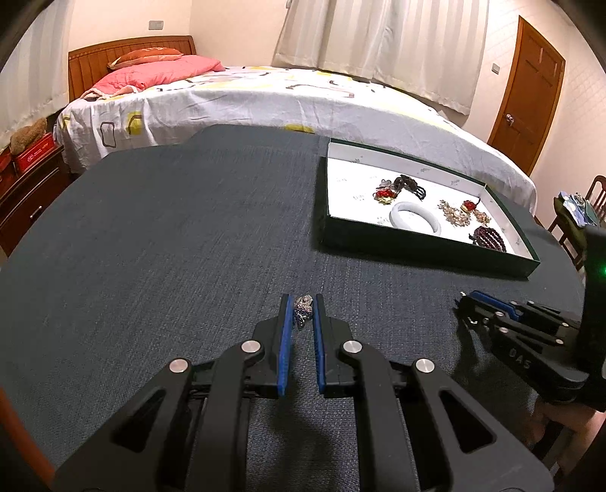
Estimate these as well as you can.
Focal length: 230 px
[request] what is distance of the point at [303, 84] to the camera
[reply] 69.0 cm
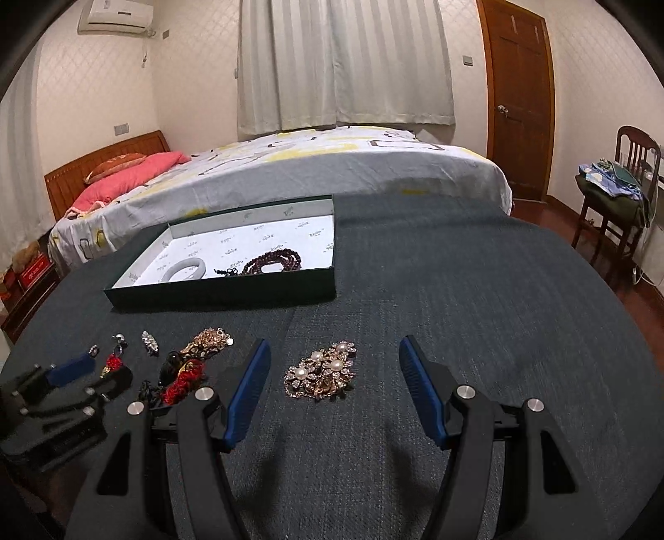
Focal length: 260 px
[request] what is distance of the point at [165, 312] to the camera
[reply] 25.1 cm
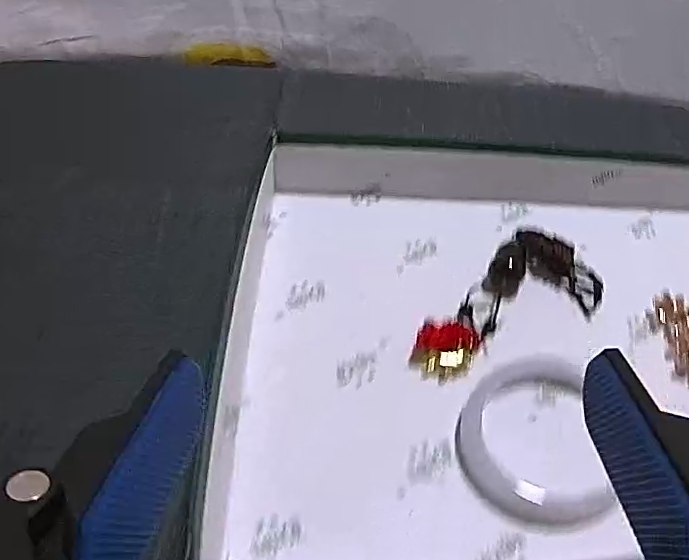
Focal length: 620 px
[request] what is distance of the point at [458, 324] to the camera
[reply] 24.2 cm
